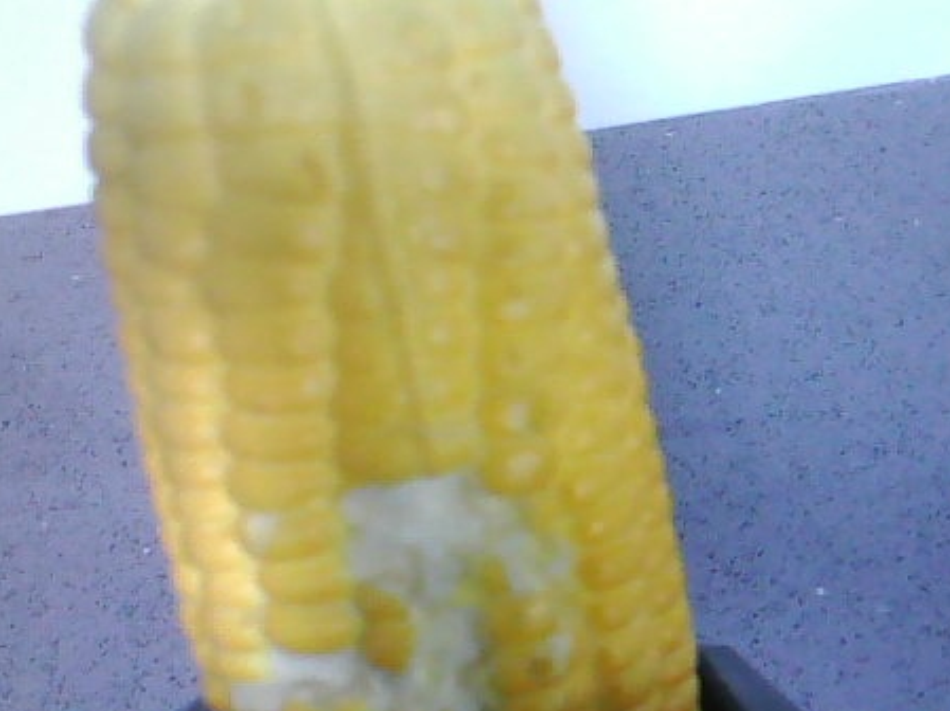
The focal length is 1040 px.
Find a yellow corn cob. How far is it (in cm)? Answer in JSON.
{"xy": [381, 345], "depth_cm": 8.5}
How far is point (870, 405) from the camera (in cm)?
44.9
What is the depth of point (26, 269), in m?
0.56
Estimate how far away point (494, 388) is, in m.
0.09
